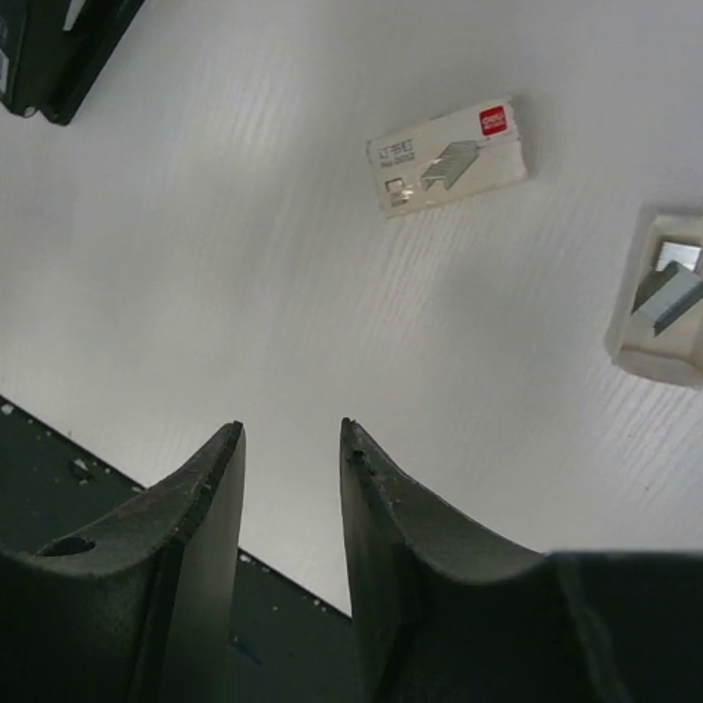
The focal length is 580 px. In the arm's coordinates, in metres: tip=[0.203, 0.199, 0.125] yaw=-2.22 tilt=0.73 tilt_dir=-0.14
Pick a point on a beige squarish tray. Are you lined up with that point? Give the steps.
Beige squarish tray: pixel (672, 300)
Spot straight below the gripper: (400, 343)
Error right in the image ≈ 0.099 m
Error up in the image ≈ 0.029 m
Image right, in the arm's axes = (cos(yaw), sin(yaw)) = (cos(-2.22), sin(-2.22)) = (-0.605, -0.797)
Image up, in the arm's axes = (-sin(yaw), cos(yaw)) = (0.797, -0.605)
Move = error right × image right + error up × image up = 0.099 × (-0.605, -0.797) + 0.029 × (0.797, -0.605) = (-0.037, -0.096) m
New position = tip + move = (0.203, 0.199) + (-0.037, -0.096) = (0.166, 0.103) m
Distance to move = √((-0.037)² + (-0.096)²) = 0.103 m
Lined up (within 0.02 m)? 0.103 ≥ 0.02, so no
